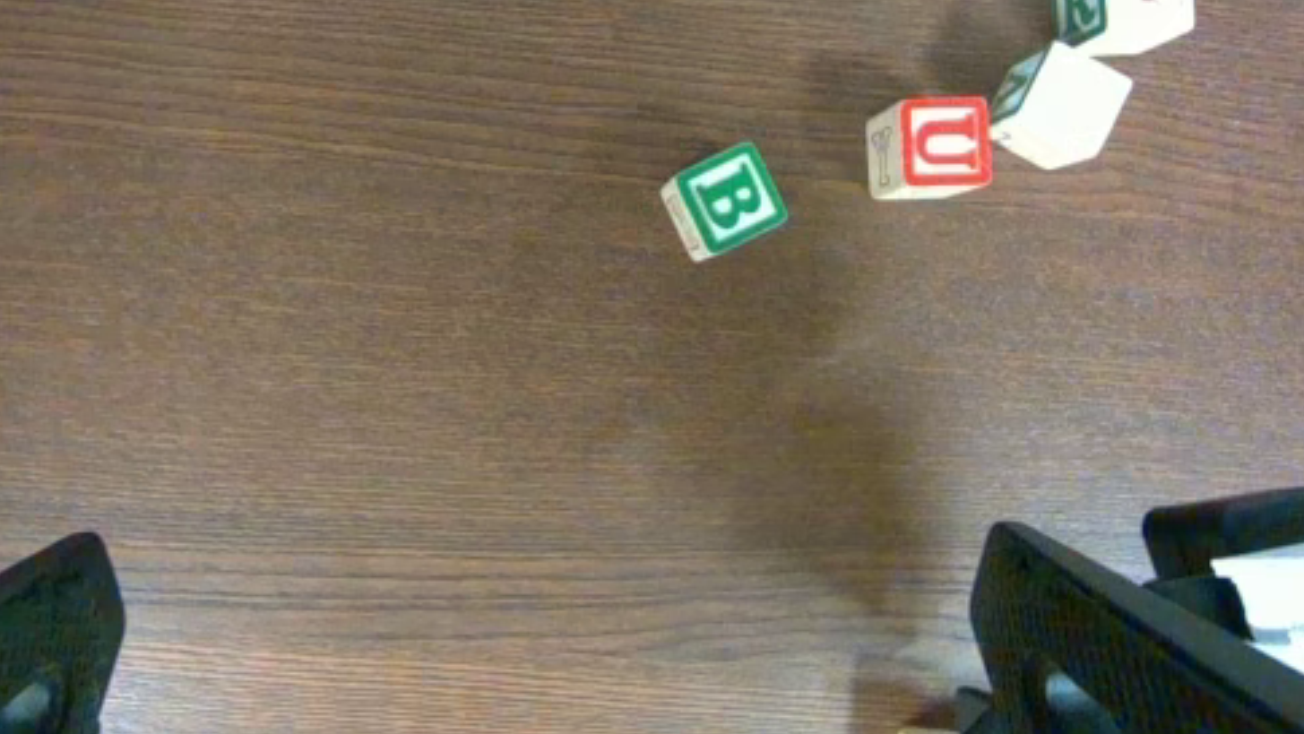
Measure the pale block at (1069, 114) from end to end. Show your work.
Real span ≈ 3.9 cm
Opposite edges: (1003, 81), (1108, 134)
Apparent span = sqrt((1108 - 1003)^2 + (134 - 81)^2) = 118 px
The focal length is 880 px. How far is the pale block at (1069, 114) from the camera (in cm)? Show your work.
Distance from the camera = focal length * real span / apparent span = 880 * 3.9 / 118 = 29.1 cm
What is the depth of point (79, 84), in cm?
32.1
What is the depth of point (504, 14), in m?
0.327
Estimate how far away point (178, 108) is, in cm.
32.1
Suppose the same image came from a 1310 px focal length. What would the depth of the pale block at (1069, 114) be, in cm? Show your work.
Distance from the camera = focal length * real span / apparent span = 1310 * 3.9 / 118 = 43.3 cm
